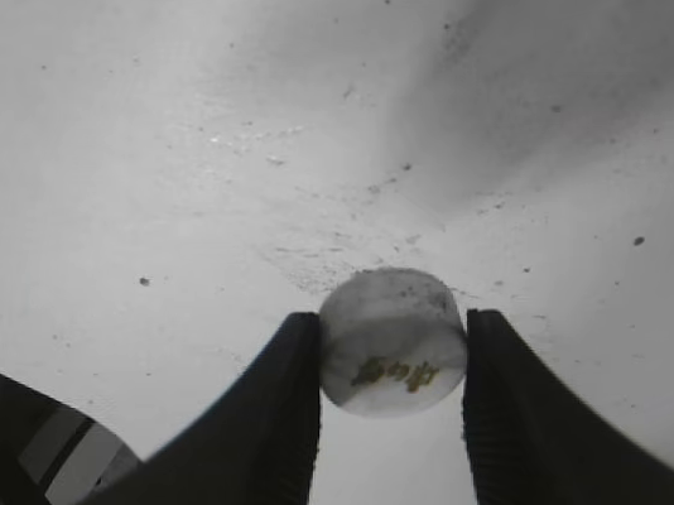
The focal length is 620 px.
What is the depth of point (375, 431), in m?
0.212
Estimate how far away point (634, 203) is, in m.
0.160
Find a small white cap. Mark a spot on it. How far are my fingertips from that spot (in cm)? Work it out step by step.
Where the fingertips would meet: pixel (396, 359), depth ≈ 12.1 cm
Small white cap: pixel (391, 340), depth ≈ 10.9 cm
Forward = object depth - fingertip depth = 10.9 - 12.1 = -1.2 cm
Right of the fingertips ≈ -0.1 cm
Down from the fingertips ≈ -0.6 cm
Straight-line distance = √(forward² + right² + down²) = √((-1.2)² + (-0.1)² + (-0.6)²) = 1.3 cm
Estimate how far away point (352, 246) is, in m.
0.172
